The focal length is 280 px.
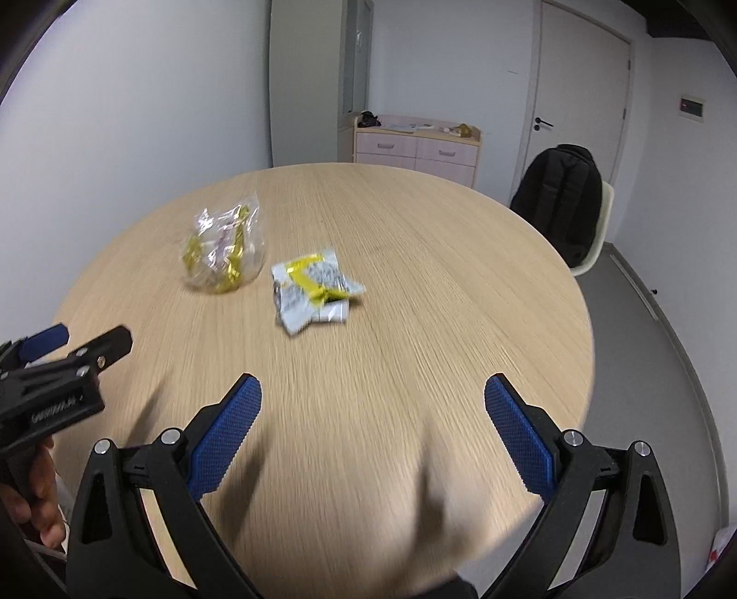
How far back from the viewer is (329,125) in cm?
124.7

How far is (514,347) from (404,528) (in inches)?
6.71

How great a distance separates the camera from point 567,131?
5.425 ft

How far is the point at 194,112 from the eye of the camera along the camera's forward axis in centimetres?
75.7

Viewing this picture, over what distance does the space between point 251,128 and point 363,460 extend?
5.181 ft

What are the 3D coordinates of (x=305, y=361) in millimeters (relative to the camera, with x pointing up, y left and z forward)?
(-45, 54, 209)

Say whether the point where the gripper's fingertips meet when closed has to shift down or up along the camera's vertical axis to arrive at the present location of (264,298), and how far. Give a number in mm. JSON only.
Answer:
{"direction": "up", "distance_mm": 41}

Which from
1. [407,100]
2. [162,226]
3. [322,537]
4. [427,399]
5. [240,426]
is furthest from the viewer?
[407,100]

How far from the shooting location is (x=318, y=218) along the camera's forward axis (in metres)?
0.411

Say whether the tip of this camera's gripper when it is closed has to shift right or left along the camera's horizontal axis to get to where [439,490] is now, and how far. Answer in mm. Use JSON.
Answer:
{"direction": "right", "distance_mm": 36}

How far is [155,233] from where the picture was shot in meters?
0.396

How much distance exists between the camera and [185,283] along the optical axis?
28.3cm

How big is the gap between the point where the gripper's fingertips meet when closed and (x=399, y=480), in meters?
0.070

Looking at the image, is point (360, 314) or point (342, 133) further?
point (342, 133)

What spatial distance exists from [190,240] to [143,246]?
0.228 m

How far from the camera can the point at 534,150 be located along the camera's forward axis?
1847 millimetres

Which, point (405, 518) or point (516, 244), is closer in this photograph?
point (405, 518)

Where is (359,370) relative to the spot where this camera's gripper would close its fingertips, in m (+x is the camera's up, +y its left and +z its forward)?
(-0.013, 0.014, 0.076)

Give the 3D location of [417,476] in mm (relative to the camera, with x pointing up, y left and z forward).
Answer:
(-102, -24, 145)

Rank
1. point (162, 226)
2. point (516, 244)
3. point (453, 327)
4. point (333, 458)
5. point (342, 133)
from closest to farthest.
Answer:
point (333, 458), point (453, 327), point (516, 244), point (162, 226), point (342, 133)

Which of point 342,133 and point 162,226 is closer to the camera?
point 162,226

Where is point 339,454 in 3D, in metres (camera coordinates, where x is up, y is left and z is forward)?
(-0.092, 0.022, 0.155)

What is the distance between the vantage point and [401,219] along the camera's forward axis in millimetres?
411

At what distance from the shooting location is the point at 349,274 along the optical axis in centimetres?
29.8

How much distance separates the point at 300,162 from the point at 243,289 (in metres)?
1.378

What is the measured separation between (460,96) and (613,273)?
1887mm

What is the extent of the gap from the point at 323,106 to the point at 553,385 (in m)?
1.521
